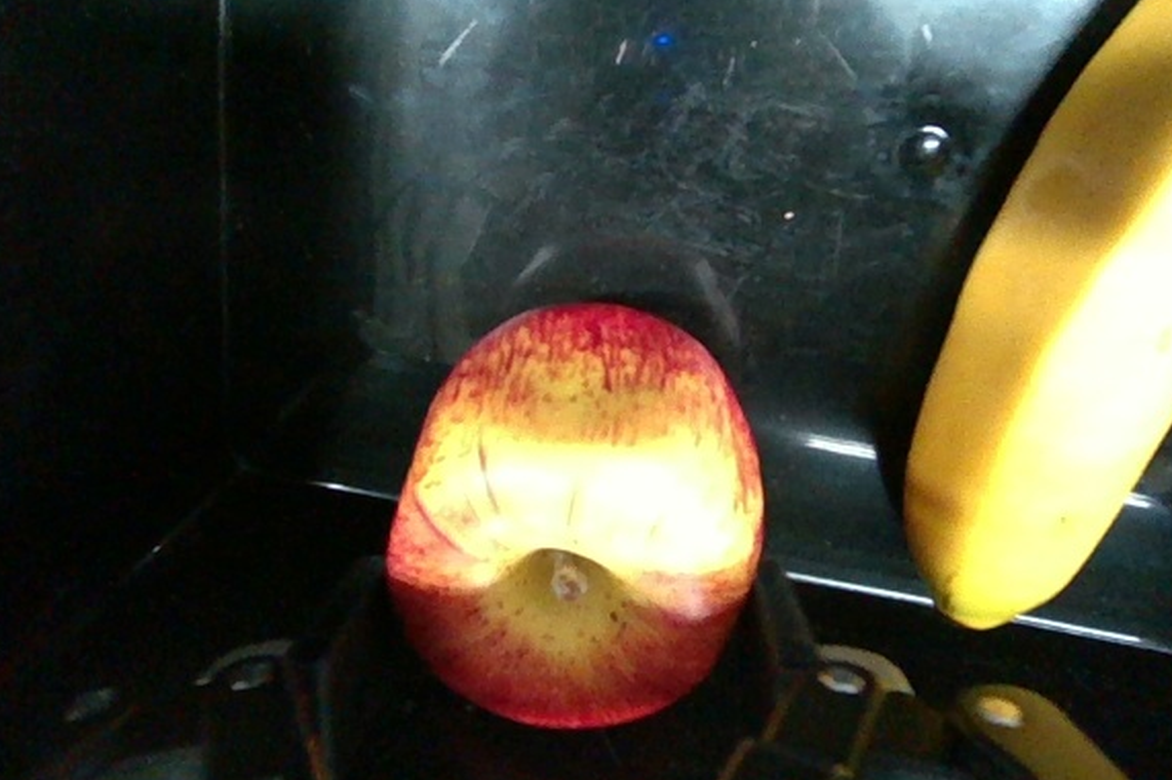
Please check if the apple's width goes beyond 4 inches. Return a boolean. False
